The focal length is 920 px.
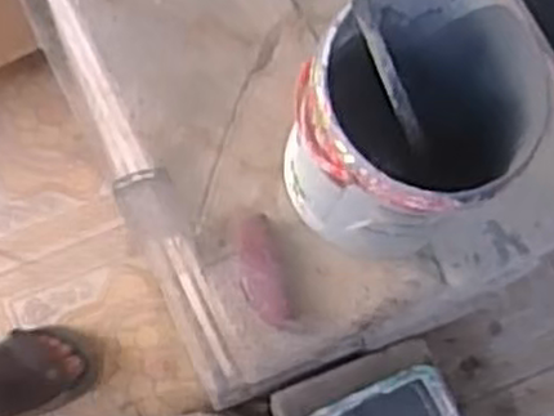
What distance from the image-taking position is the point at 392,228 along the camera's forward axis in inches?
30.10

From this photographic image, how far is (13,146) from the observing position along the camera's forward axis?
129.6 centimetres

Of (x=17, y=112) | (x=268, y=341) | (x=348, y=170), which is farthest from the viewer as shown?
(x=17, y=112)

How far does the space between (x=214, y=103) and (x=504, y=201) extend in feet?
0.940

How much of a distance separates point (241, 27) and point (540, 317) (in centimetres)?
65.1

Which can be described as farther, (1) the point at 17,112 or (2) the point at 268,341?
(1) the point at 17,112

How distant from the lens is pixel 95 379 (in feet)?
3.867

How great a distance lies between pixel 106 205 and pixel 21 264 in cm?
14.4

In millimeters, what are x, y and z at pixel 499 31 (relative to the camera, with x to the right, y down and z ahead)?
(174, -139, 758)

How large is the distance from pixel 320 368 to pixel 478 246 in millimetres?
337

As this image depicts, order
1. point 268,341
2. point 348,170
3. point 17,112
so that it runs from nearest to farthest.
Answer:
1. point 348,170
2. point 268,341
3. point 17,112

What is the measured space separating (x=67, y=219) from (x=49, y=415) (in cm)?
27.1

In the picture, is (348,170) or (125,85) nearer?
(348,170)

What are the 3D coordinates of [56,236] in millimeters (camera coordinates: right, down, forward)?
(-307, 39, 1251)

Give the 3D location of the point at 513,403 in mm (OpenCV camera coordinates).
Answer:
(316, 264, 1256)

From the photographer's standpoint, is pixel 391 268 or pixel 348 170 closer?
pixel 348 170

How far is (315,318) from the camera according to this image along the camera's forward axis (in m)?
0.835

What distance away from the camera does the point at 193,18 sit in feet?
2.960

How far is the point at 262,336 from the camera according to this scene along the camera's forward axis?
821 mm

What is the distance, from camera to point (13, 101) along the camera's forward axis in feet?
4.295

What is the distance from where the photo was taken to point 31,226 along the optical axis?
1257mm

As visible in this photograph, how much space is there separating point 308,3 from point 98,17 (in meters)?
0.211

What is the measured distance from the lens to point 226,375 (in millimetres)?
989
